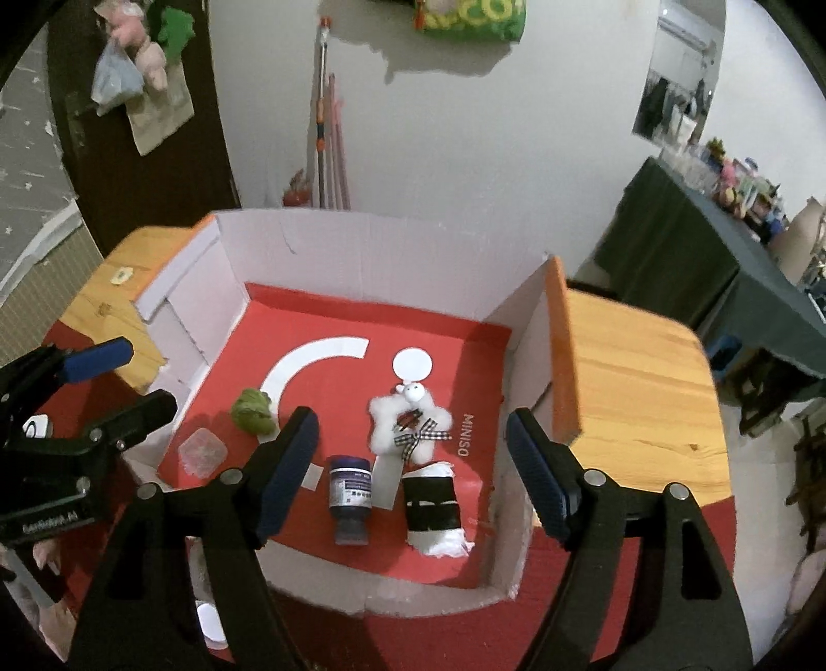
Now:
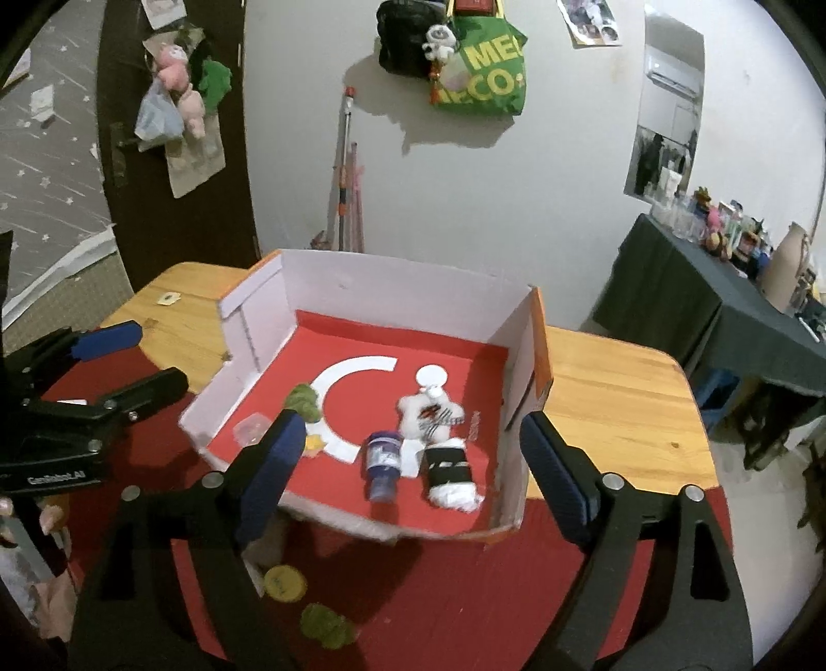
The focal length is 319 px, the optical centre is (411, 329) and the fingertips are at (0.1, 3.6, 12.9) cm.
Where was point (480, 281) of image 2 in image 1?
[477, 244]
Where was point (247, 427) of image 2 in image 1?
[191, 448]
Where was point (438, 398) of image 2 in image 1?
[419, 402]
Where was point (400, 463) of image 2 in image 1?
[370, 496]
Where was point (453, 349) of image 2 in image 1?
[440, 327]
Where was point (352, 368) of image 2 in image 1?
[314, 356]
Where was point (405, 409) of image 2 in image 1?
[377, 415]
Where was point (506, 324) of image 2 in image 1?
[511, 300]
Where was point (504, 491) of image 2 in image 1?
[499, 526]
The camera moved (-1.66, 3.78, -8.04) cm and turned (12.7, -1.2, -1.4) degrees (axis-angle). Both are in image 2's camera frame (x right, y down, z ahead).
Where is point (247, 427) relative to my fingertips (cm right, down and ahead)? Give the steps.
In image 1: (191, 448)
Lens distortion: too large to triangulate
Depth by eye: about 24.5 cm
Right of the camera: about -14.5 cm
Down from the camera: about 8.7 cm
Offset = (right, down, depth) - fingertips = (-14.5, 8.7, 24.5) - (0.1, 3.6, 12.9) = (-14.6, 5.1, 11.6) cm
Between the fingers? no
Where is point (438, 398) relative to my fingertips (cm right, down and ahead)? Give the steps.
In image 1: (419, 402)
Lens distortion: small
Without the rotation = (419, 402) rotated by (-12.7, 1.2, 1.4) degrees = (424, 482)
Shift in y = 482 - 398 = 84 px
Pixels from centre = 482 - 329 = 153 px
Depth = (focal length * move down - pixels from centre * move ahead) / shift = (319 * 3.78 - 153 * (-8.04)) / 84 = (1205.82 - (-1230.12)) / 84 = 2435.94 / 84 = 29.0 cm
Right of the camera = (x - centre x) * depth / focal length = (438 - 411) * 29.0 / 319 = 2.5 cm
Down from the camera = (y - centre y) * depth / focal length = (398 - 329) * 29.0 / 319 = 6.3 cm
Offset = (right, down, depth) - fingertips = (2.5, 6.3, 29.0) - (0.1, 3.6, 12.9) = (2.4, 2.7, 16.1) cm
Between the fingers? no
